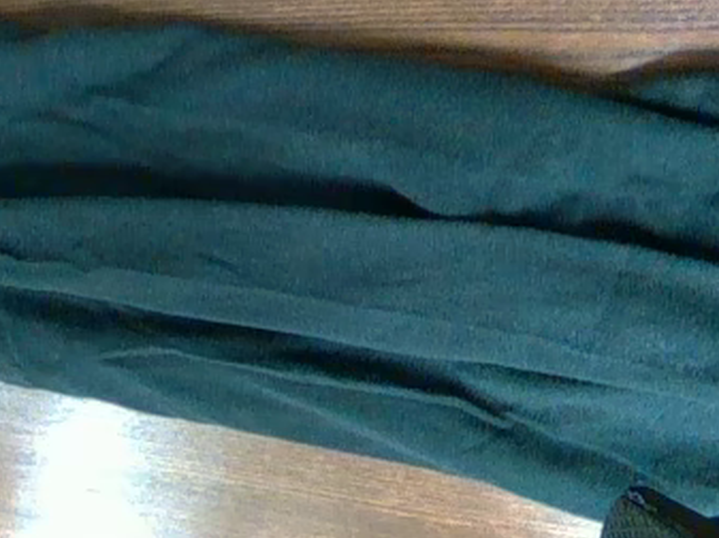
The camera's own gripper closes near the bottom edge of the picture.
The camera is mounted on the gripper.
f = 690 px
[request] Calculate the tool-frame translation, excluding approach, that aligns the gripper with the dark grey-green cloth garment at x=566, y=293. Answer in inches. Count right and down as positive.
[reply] [4.0, 1.6]
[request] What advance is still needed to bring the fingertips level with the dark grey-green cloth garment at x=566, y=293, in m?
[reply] 0.150
